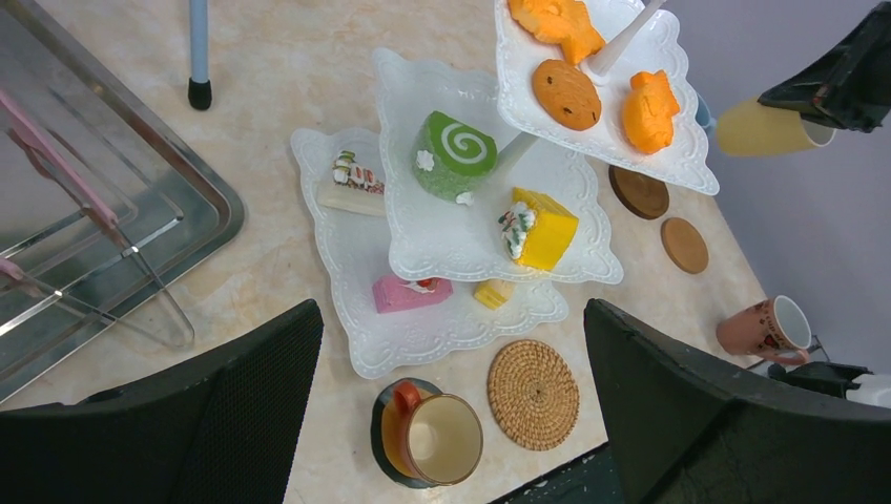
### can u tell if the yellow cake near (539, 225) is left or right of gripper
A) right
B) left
A

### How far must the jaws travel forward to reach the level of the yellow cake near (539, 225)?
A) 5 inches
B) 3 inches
A

